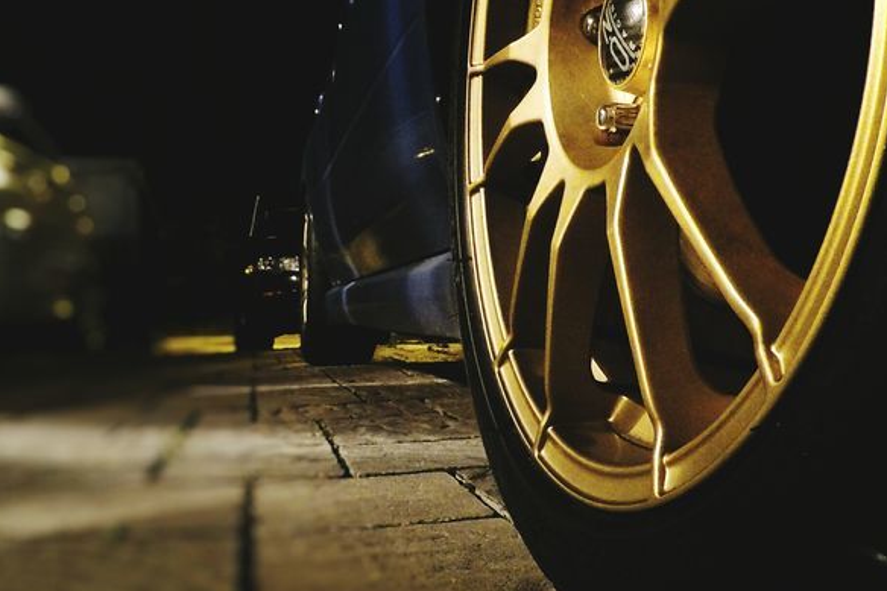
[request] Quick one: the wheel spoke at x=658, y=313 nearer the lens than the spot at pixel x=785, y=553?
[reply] no
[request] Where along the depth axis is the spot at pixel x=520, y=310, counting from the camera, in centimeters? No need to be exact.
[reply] 61
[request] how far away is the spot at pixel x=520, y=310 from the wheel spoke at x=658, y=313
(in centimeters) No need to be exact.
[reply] 11
